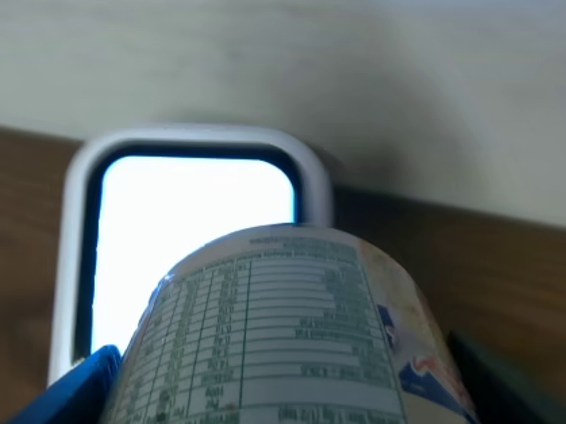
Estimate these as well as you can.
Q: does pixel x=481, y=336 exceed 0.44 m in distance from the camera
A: no
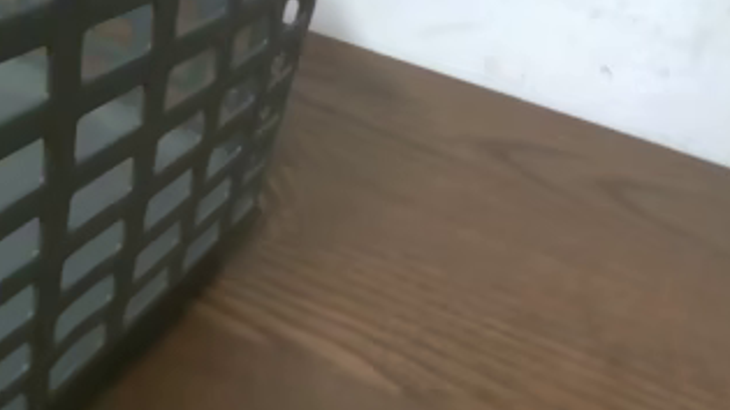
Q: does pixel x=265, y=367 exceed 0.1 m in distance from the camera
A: yes
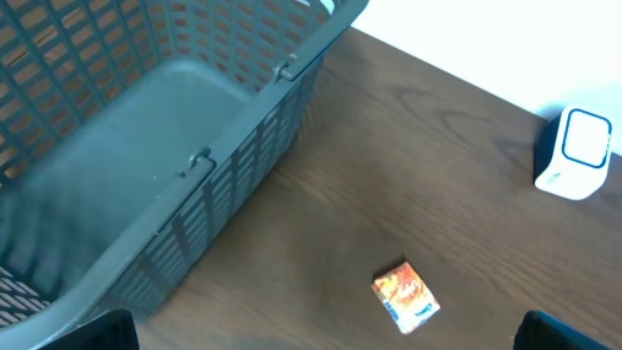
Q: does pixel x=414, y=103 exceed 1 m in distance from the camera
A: no
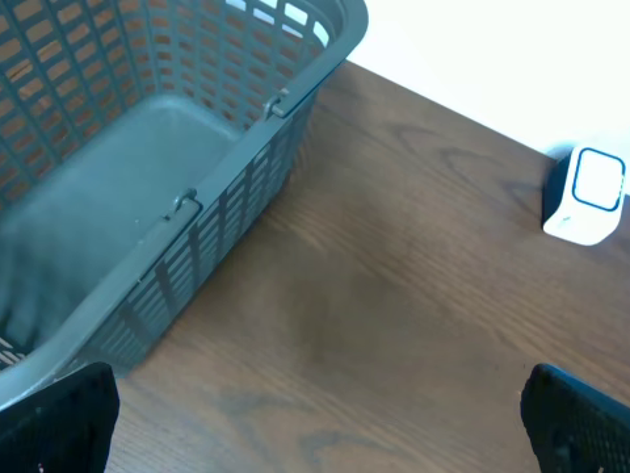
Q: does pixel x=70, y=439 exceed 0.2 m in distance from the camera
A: no
